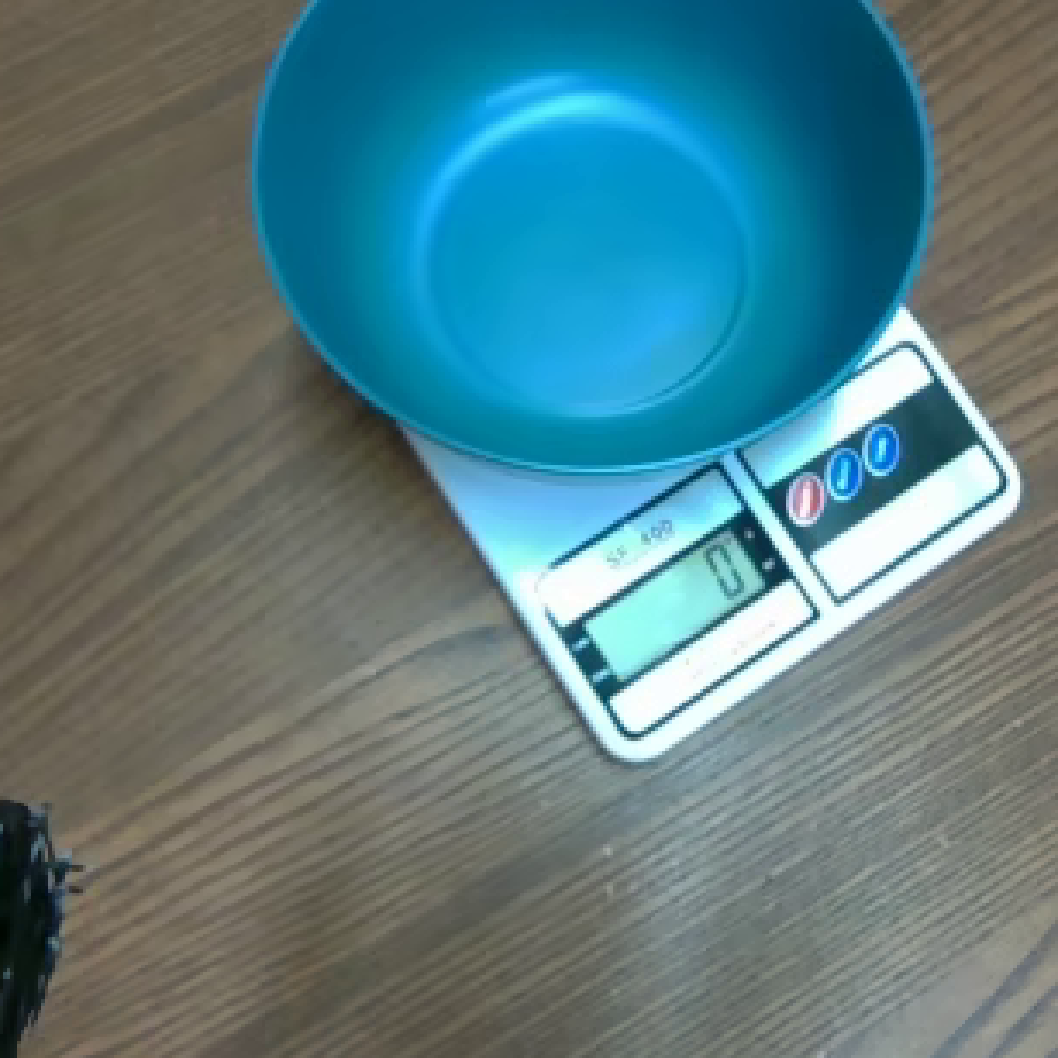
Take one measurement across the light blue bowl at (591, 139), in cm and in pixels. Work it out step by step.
True span ≈ 16.7 cm
Opposite edges: (253, 174), (932, 174)
Span in pixels = 932 − 253 = 679 px
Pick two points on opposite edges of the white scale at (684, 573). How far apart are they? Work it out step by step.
True span ≈ 15.2 cm
Opposite edges: (514, 609), (932, 348)
Span in pixels = √((932 − 514)² + (609 − 348)²) = 493 px
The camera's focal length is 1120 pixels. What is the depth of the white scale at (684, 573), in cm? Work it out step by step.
Distance from the camera = focal length × true span / span in pixels = 1120 × 15.2 / 493 = 34.5 cm
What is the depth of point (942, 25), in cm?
40.9
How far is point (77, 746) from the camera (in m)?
0.330
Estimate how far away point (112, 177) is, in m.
0.386
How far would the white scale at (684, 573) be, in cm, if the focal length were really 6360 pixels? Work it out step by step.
Distance from the camera = focal length × true span / span in pixels = 6360 × 15.2 / 493 = 196.1 cm
